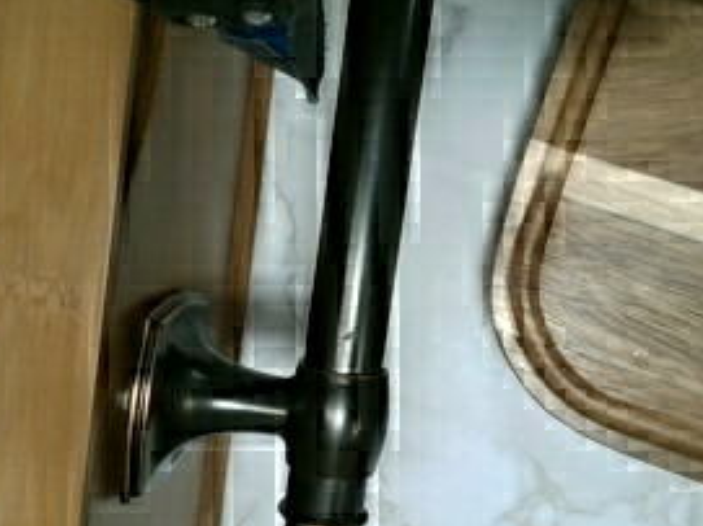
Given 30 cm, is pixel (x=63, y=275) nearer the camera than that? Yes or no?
yes
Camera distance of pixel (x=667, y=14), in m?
0.253 m
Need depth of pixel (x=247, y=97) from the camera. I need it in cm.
26.5 cm
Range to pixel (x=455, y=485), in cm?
28.7 cm
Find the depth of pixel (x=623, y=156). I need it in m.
0.258 m
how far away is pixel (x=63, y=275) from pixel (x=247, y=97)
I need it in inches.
4.6 in
